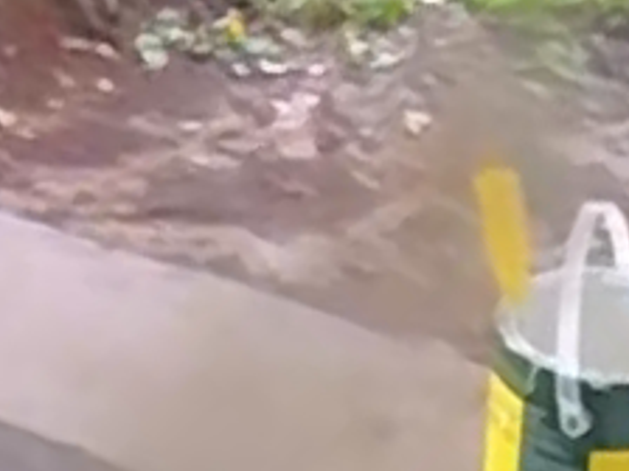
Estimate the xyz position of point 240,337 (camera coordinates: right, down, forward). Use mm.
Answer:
(-72, 98, 1504)

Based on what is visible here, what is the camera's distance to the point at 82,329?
4.962 feet

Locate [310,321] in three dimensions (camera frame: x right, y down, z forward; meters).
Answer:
(-0.005, 0.085, 1.554)

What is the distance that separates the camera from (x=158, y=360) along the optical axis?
147.1 cm

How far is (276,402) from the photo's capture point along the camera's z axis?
1422 millimetres

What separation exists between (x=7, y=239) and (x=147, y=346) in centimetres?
23.9

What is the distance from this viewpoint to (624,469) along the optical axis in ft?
3.78

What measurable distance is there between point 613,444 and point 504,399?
90 mm

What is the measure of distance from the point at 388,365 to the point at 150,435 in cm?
24.5

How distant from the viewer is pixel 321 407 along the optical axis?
1.42 metres

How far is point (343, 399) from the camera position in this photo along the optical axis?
1.43m

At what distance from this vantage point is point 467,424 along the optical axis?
1379 millimetres

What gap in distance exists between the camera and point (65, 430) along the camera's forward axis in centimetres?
139.7

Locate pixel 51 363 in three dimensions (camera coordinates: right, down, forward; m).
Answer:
(-0.247, 0.120, 1.469)

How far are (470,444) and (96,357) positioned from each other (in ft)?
1.20

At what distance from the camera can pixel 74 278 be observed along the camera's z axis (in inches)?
62.26
